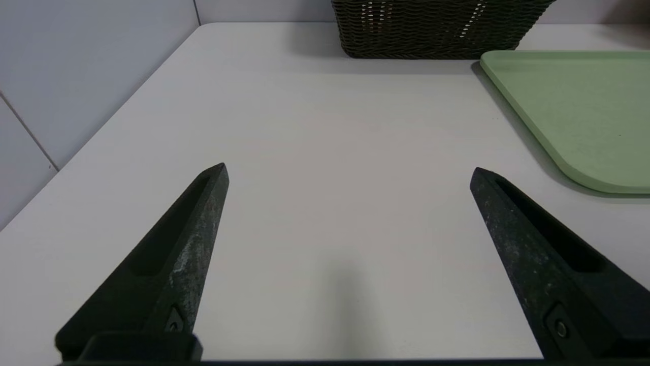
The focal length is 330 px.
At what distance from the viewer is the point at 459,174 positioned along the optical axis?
27.5 cm

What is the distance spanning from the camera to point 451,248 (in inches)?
8.63

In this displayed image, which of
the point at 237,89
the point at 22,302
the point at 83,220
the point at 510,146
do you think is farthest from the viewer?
the point at 237,89

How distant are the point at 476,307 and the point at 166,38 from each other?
1.702 ft

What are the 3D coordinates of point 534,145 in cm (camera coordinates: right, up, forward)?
(19.6, 3.7, 30.2)

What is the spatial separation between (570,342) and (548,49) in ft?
1.810

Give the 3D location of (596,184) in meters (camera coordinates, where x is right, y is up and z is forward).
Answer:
(0.211, 0.001, 0.251)

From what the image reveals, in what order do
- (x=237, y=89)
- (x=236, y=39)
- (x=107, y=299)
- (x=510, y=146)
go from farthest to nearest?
(x=236, y=39) → (x=237, y=89) → (x=510, y=146) → (x=107, y=299)

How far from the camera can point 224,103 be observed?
14.56 inches

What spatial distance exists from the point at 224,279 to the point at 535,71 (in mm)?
447

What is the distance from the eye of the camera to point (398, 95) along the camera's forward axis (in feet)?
1.237

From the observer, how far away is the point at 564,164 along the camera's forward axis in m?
0.265

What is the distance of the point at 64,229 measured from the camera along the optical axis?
238 mm

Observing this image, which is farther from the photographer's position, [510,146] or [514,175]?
[510,146]

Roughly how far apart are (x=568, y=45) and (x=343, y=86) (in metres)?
0.374

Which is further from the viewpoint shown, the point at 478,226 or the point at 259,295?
the point at 478,226

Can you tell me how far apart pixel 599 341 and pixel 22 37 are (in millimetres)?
378

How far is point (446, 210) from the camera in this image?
0.245m

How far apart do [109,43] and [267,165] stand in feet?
0.795

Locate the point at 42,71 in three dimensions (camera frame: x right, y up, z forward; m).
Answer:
(-0.238, 0.096, 0.273)

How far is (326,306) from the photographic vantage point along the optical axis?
19.1 cm

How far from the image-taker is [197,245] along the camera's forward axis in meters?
0.090

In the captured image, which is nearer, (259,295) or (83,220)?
(259,295)
